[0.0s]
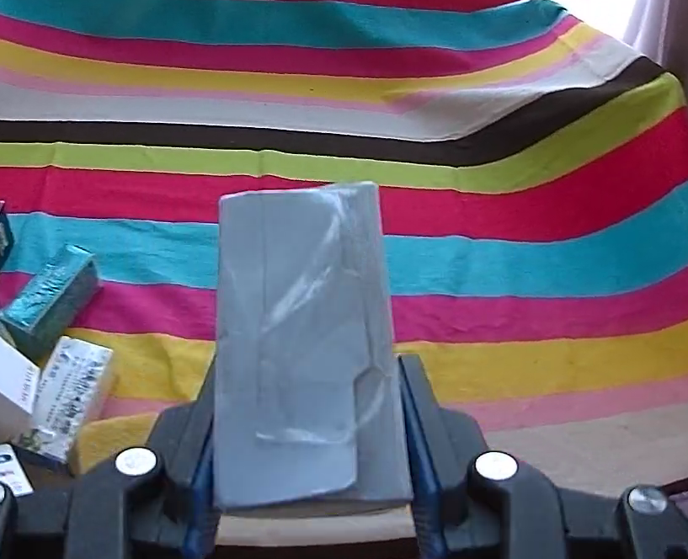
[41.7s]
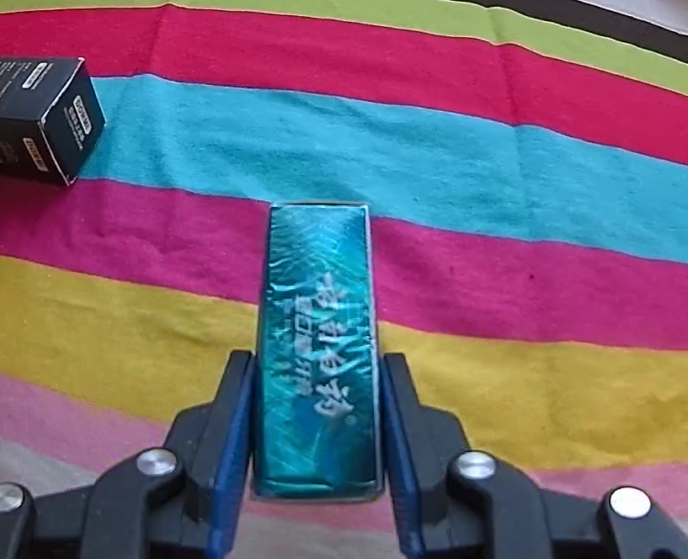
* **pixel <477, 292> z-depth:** 18.1 cm
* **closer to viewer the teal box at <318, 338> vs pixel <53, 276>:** the teal box at <318, 338>
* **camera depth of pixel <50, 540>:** 6.3 cm
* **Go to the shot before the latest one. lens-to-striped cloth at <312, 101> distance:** 54.4 cm
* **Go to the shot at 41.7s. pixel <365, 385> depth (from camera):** 10.7 cm
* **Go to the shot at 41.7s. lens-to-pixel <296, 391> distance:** 10.6 cm
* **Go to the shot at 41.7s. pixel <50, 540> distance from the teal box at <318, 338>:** 6.8 cm
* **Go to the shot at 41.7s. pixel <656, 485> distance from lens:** 15.0 cm
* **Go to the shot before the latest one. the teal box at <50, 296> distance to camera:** 26.5 cm
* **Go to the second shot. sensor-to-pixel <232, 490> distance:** 8.4 cm
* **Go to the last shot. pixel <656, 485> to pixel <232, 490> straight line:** 15.0 cm
